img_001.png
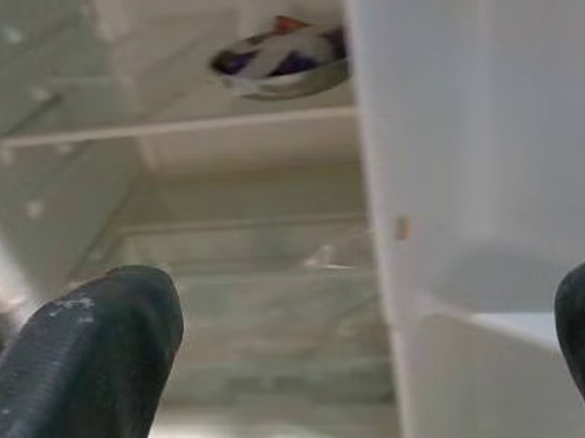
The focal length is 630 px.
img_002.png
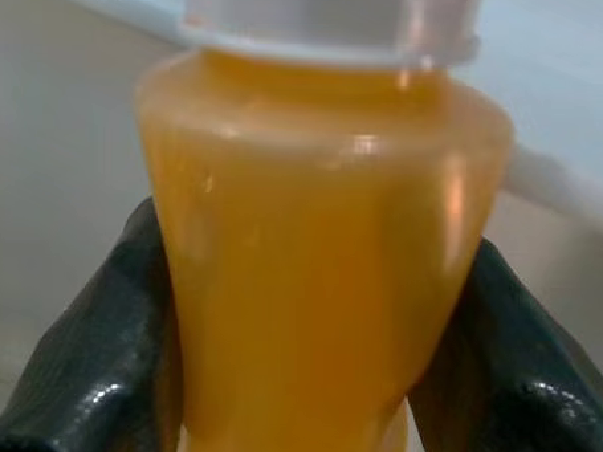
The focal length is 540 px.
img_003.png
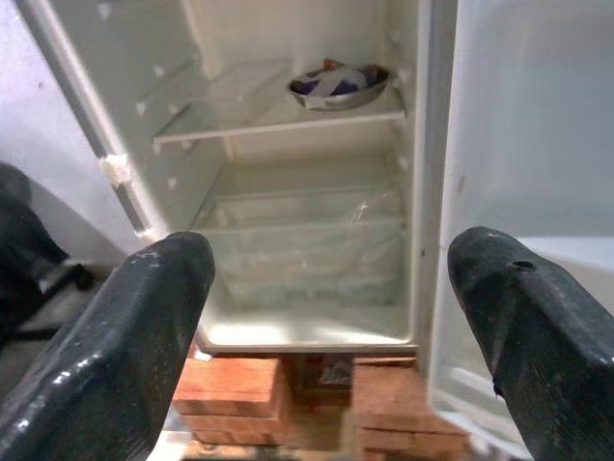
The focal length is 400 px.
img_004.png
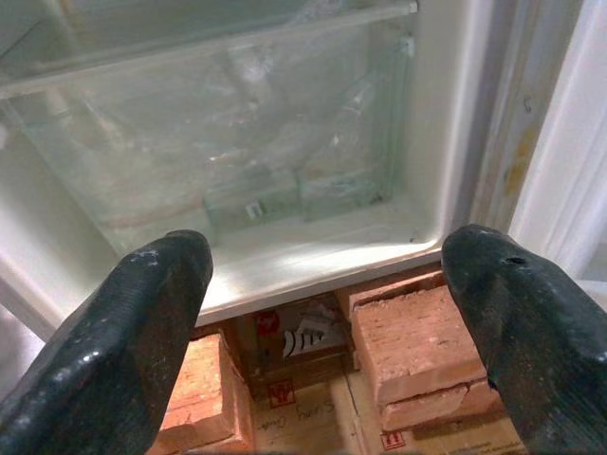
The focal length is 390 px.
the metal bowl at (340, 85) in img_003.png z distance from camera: 588 mm
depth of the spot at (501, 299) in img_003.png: 79 mm
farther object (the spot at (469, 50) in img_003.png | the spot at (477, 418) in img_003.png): the spot at (477, 418) in img_003.png
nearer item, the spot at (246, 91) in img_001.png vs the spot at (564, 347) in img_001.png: the spot at (564, 347) in img_001.png
